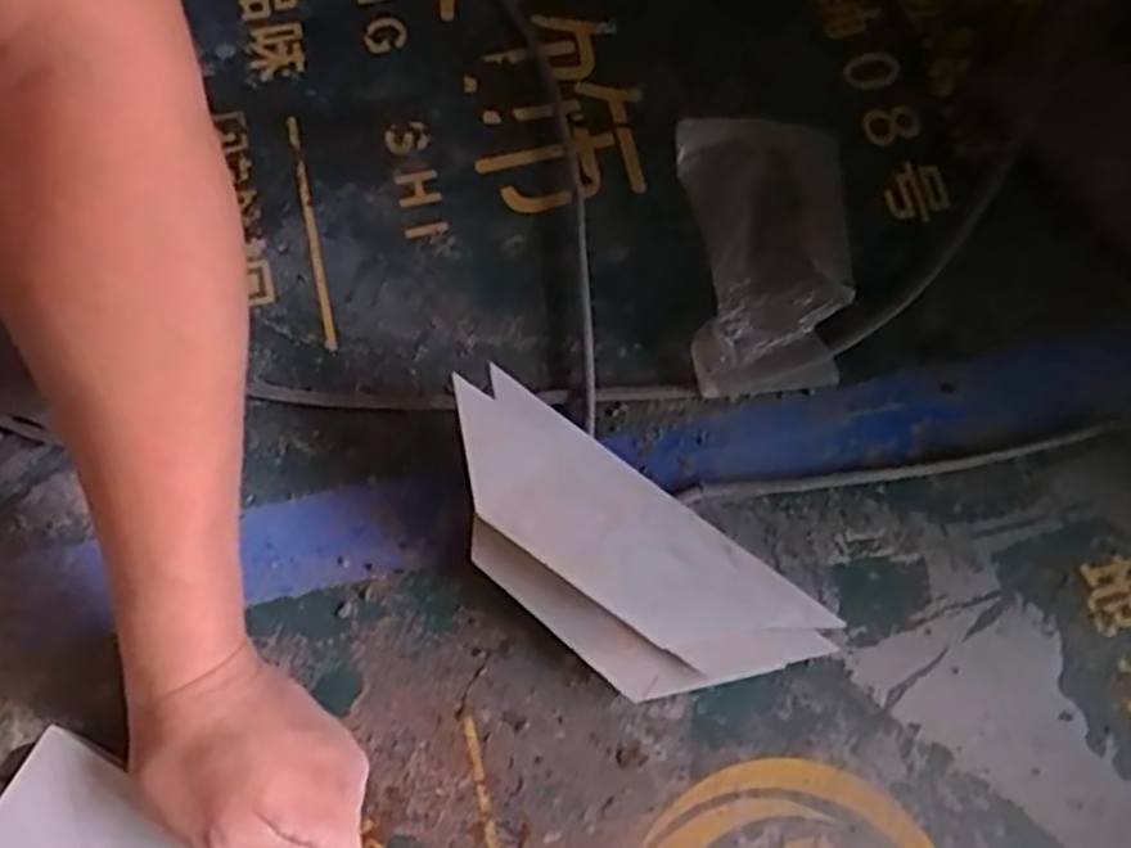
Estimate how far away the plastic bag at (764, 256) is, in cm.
45.0
